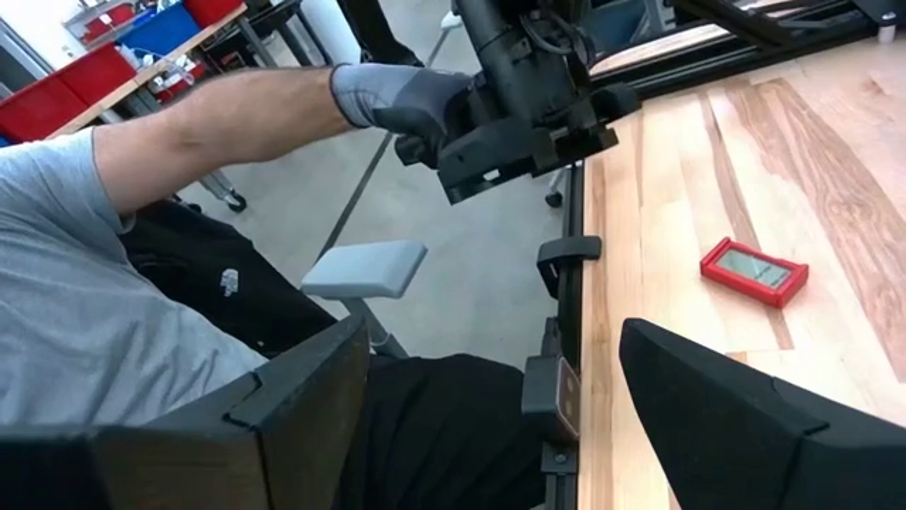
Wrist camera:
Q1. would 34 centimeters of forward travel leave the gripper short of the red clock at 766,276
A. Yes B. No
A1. B

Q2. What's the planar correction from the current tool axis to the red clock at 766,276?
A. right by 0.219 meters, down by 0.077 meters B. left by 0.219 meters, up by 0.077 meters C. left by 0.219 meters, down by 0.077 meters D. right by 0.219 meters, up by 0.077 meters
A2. A

